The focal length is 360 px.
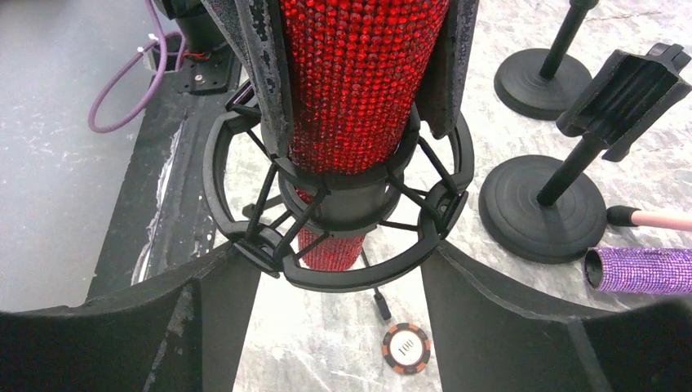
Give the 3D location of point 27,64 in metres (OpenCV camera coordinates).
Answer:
(-0.509, -0.204, 0.549)

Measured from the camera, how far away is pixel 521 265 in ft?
1.064

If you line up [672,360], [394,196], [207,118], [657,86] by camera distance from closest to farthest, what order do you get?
[672,360], [394,196], [657,86], [207,118]

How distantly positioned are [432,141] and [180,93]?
340 mm

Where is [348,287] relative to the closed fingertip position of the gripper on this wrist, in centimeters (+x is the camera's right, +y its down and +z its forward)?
(0.4, 0.9, -4.2)

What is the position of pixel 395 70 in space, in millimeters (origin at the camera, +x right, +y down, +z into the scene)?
(10, -28, 80)

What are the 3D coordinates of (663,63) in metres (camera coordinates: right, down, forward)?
(0.159, -0.067, 0.179)

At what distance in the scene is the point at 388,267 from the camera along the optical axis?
0.108 m

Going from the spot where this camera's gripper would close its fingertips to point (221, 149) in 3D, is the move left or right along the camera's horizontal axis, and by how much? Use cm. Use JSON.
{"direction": "left", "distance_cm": 4.3}

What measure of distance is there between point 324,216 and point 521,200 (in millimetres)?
272

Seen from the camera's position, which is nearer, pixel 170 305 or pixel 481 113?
pixel 170 305

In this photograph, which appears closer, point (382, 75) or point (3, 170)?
point (382, 75)

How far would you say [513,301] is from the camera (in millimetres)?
74

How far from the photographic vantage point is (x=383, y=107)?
8.8 centimetres

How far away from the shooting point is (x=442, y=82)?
0.306 feet

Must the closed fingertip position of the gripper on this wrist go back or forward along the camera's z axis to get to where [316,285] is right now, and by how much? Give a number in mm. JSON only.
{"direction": "back", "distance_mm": 40}

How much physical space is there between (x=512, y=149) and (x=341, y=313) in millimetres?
254

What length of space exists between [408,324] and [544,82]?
322 mm

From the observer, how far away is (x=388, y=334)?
302 millimetres

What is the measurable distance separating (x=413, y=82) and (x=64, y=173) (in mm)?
498

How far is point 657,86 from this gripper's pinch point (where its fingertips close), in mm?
180

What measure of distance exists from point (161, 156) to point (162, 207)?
74 millimetres

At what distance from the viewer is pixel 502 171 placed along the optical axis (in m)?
0.358

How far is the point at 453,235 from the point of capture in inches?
13.57

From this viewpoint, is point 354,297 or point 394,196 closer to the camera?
point 394,196

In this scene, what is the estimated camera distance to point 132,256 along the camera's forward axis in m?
0.360

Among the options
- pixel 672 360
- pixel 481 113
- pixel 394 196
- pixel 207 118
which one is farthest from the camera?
pixel 207 118
